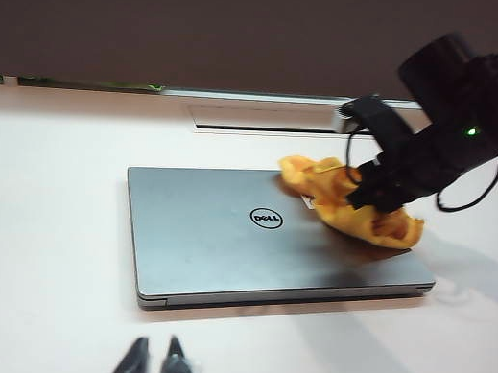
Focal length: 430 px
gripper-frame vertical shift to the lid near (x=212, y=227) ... 8.2 inches down
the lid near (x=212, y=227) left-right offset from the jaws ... 0.7 inches right
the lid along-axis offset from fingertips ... 13.5 inches
